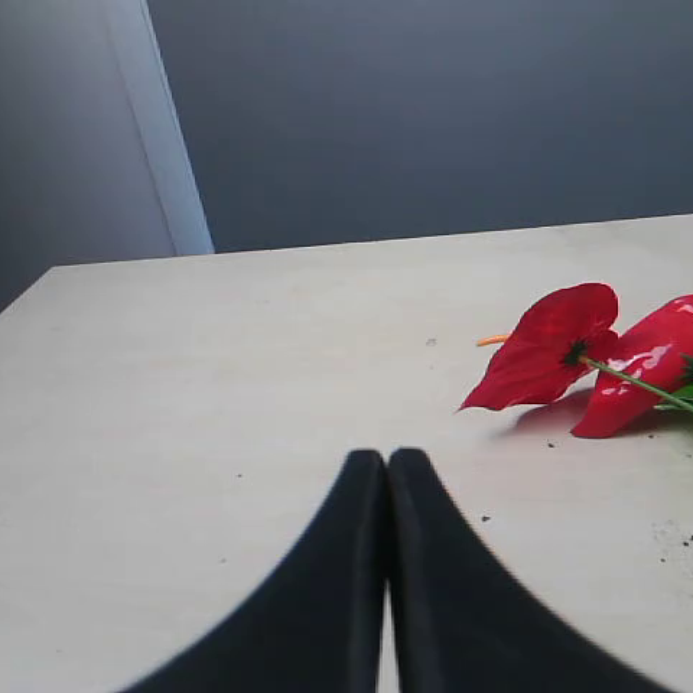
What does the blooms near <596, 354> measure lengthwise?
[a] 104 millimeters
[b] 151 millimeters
a
